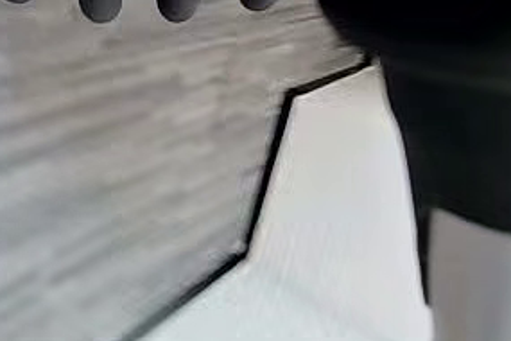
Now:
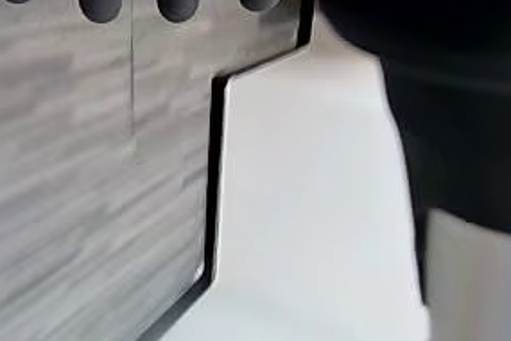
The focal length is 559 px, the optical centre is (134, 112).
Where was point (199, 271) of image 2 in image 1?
[236, 251]
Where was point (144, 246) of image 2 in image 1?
[205, 222]
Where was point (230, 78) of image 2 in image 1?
[300, 91]
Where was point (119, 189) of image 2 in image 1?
[196, 176]
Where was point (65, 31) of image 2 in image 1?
[182, 55]
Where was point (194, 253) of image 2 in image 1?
[241, 231]
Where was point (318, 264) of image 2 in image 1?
[346, 259]
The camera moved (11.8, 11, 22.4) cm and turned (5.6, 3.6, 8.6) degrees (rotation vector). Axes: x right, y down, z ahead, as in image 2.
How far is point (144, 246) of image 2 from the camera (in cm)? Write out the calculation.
Match in image 1: (205, 222)
Lens distortion: small
With the camera's turn undone = (205, 222) rotated by (-5.6, -3.6, -8.6) degrees = (191, 269)
Disparity in x = 191 − 144 = 47 px
Pixels from centre = 191 − 134 = 57 px
Depth = (focal length × move right − pixels from centre × move ahead) / disparity = (559 × 11.8 − 57 × 22.4) / 47 = (6596.2 − 1276.8) / 47 = 5319.4 / 47 = 113.2 cm
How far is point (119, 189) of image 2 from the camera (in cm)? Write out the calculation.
Match in image 1: (196, 176)
Lens distortion: small
With the camera's turn undone = (196, 176) rotated by (-5.6, -3.6, -8.6) degrees = (174, 224)
Disparity in x = 174 − 119 = 55 px
Pixels from centre = 174 − 134 = 40 px
Depth = (focal length × move right − pixels from centre × move ahead) / disparity = (559 × 11.8 − 40 × 22.4) / 55 = (6596.2 − 896) / 55 = 5700.2 / 55 = 103.6 cm
